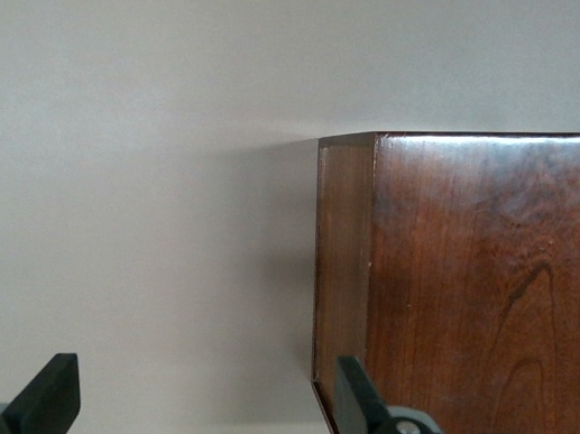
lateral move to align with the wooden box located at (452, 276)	20.4 centimeters to the right
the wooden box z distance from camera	38.2 centimeters
